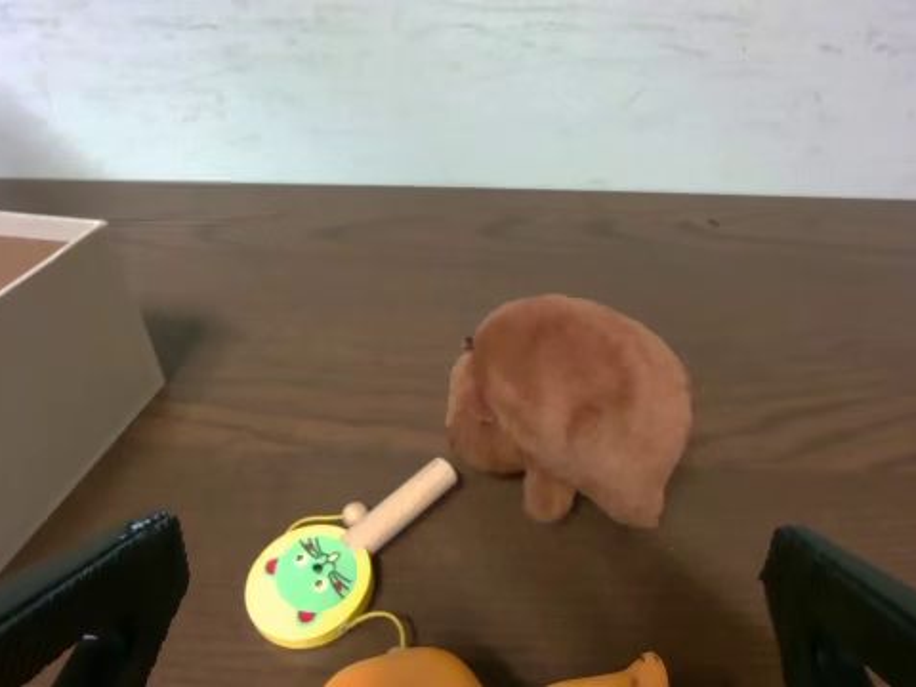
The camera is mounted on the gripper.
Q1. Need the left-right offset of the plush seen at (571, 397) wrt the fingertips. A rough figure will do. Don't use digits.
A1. Thirty-nine millimetres right.

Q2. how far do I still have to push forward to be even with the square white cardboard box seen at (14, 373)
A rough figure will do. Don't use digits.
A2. One hundred fifty millimetres.

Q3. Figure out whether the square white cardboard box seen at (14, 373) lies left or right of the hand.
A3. Left.

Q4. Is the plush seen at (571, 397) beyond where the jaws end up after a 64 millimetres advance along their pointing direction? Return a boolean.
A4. True

